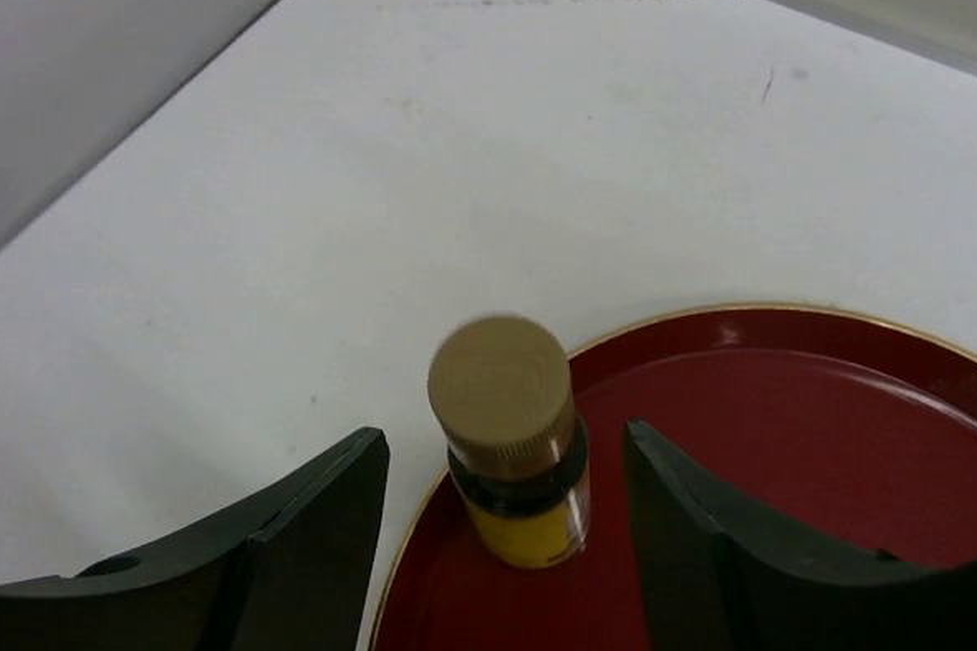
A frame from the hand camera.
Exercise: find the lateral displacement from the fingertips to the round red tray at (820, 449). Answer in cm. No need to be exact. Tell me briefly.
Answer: About 13 centimeters to the right.
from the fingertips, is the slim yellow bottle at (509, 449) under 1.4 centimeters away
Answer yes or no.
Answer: No.
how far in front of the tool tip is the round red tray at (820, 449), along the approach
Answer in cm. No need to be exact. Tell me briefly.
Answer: 6 centimeters in the pointing direction.
